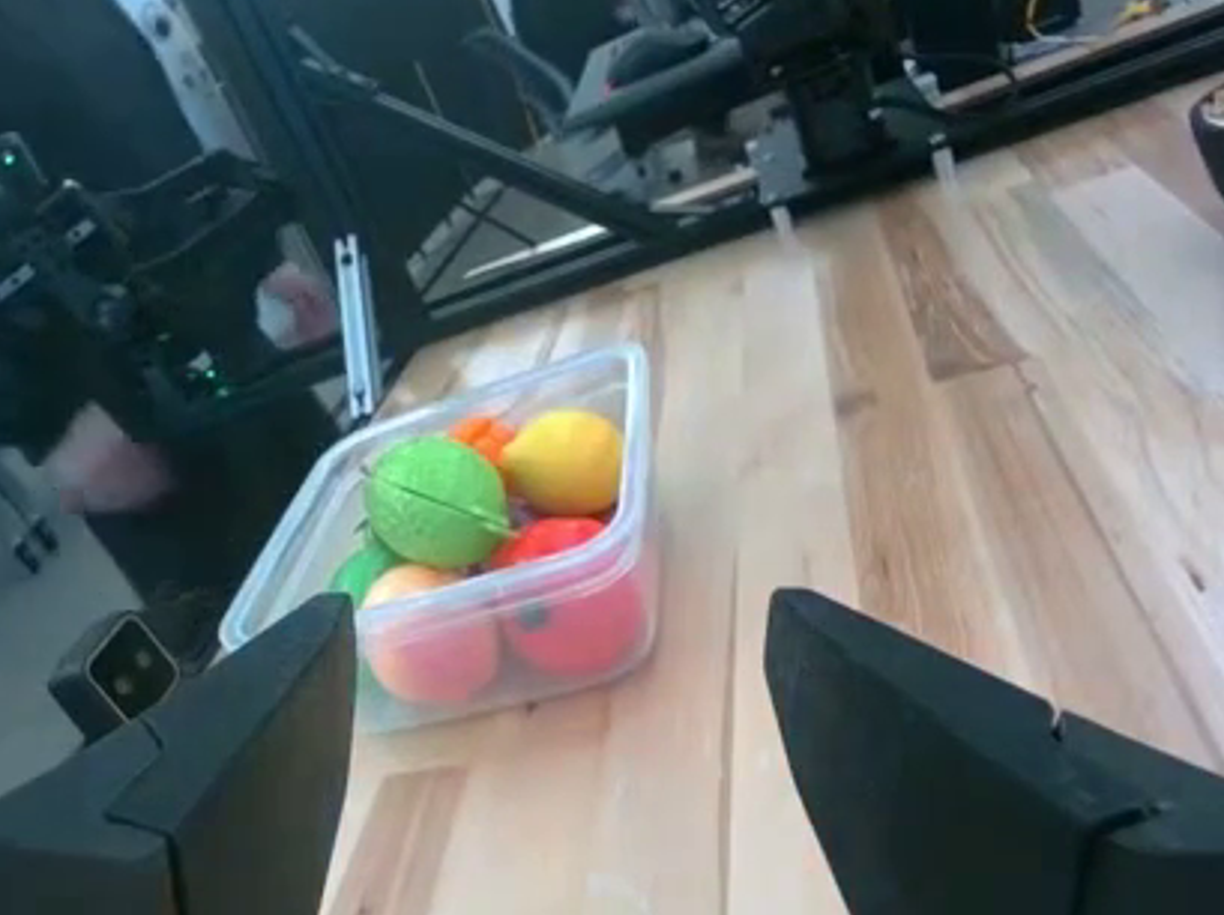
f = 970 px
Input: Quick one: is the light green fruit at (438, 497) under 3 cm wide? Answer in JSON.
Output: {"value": false}
